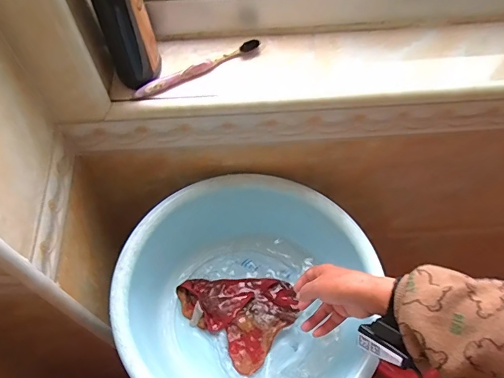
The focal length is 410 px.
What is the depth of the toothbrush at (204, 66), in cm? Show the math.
Edges: (133, 97), (260, 43)
Physical size parallel to the image plane ~ 18.6 cm
Size in the image = sqrt((260 - 133)**2 + (97 - 43)**2) = 138 px
Distance from the camera = focal length * physical size / size in the image = 410 * 18.6 / 138 = 55.3 cm
